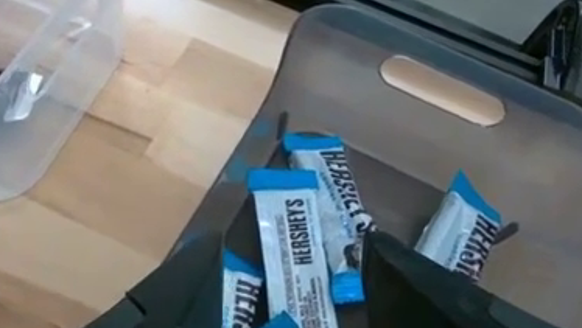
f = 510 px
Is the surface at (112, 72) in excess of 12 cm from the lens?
yes

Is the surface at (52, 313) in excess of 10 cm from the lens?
yes

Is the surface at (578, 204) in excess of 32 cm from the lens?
no

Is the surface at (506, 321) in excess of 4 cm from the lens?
yes

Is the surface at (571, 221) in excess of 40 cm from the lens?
no

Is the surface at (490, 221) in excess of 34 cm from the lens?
no

